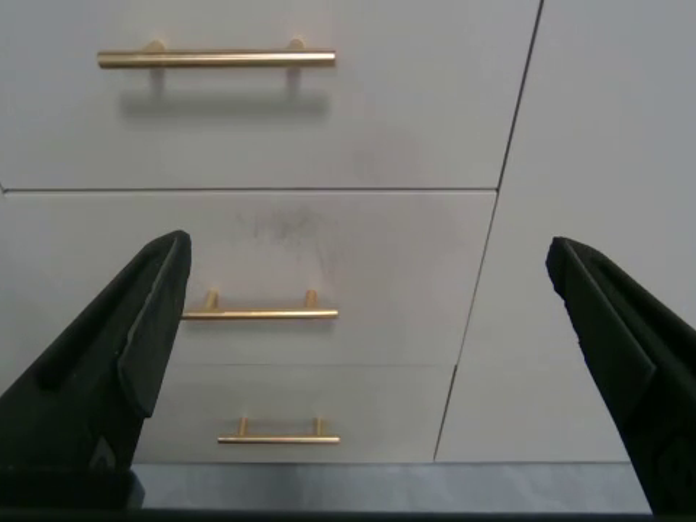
Prompt: Check if the spot at pixel (286,345) is closer to camera than the spot at pixel (524,197). (yes/no)
Response: no

Prompt: distance from camera to the spot at pixel (502,364)?
Response: 503 millimetres

Prompt: Depth of the spot at pixel (393,489) minus depth of the spot at pixel (461,64)?
Response: 402 millimetres

Prompt: Distance from camera to the spot at pixel (300,158): does it exceed 540 millimetres? (yes/no)
Response: no

